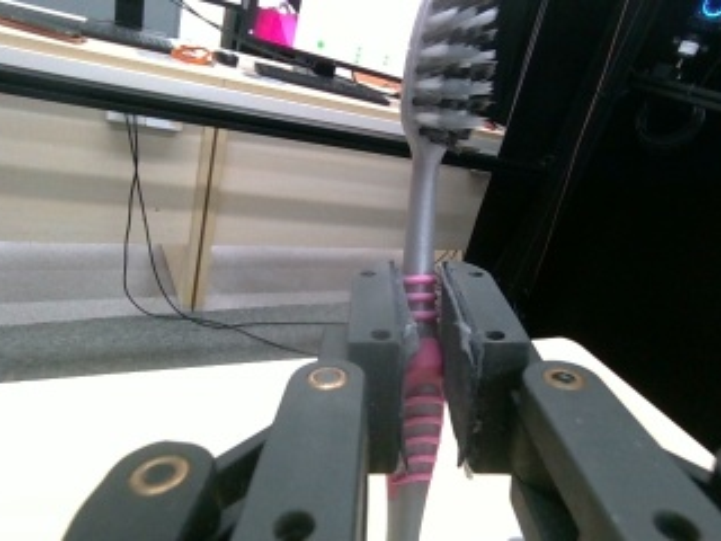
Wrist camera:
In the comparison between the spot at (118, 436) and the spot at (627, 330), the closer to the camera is the spot at (118, 436).
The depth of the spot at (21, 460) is 32 centimeters.
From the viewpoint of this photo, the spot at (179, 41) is 149 centimeters away.
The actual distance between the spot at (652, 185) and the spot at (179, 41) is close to 143 centimeters.
